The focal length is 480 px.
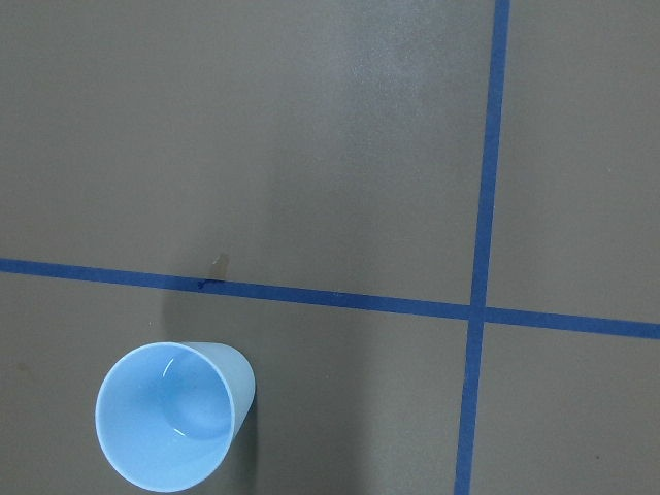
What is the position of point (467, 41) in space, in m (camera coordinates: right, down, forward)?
(0.094, -0.140, 0.327)

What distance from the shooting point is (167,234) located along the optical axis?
34.1 centimetres

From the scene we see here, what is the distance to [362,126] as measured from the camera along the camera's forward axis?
0.331 meters

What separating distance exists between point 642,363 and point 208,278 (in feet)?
0.962

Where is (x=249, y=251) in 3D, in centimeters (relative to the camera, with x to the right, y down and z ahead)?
(-5.7, 0.4, 33.4)

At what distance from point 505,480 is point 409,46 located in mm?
298

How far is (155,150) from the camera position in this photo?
34.5cm

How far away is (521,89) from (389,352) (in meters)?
0.199

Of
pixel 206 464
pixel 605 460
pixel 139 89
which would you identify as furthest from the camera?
pixel 139 89

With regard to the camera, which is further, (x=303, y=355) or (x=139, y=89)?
(x=139, y=89)

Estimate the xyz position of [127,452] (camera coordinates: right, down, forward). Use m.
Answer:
(-0.112, 0.114, 0.262)

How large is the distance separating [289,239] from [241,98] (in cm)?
10.7

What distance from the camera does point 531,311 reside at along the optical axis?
31.3 cm

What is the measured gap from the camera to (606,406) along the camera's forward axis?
306 mm

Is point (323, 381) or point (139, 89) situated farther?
point (139, 89)

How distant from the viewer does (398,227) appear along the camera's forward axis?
0.325 meters

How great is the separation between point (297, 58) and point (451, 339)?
0.223 m

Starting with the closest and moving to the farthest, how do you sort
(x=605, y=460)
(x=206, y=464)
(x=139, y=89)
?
(x=206, y=464) < (x=605, y=460) < (x=139, y=89)

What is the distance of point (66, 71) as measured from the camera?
35.5cm

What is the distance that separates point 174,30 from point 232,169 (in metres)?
0.113

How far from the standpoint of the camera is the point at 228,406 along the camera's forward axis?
1.052ft

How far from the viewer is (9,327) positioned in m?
0.349
